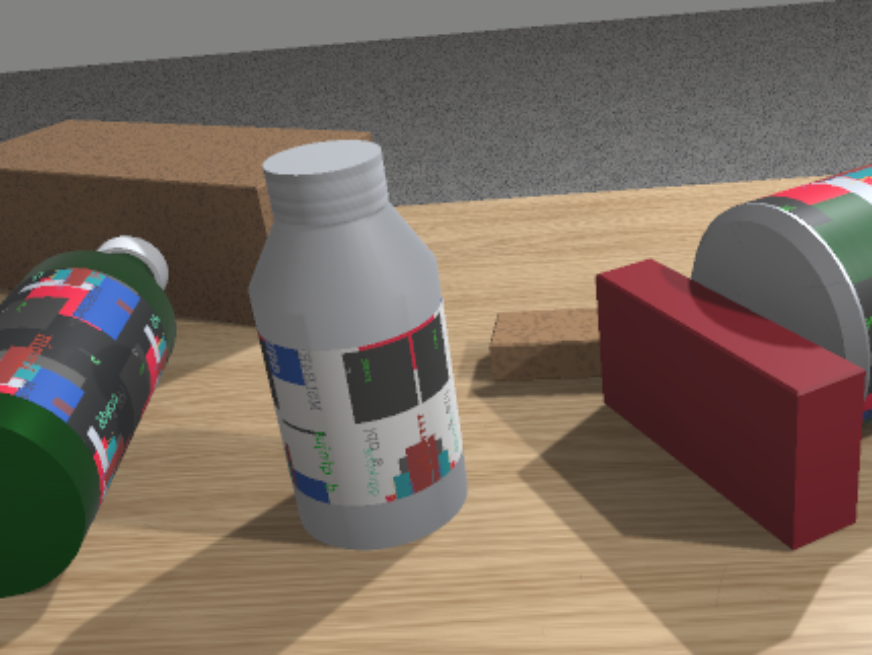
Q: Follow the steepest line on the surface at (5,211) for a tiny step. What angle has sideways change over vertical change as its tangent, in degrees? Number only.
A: 0
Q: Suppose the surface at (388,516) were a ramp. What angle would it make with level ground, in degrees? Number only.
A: 90
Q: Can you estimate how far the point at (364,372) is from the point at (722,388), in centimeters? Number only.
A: 10
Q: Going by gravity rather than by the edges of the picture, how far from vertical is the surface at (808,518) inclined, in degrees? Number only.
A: 0
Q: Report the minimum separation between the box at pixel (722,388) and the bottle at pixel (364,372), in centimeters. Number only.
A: 6
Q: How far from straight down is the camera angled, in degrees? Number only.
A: 65
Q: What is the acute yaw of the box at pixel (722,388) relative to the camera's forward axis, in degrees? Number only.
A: 19
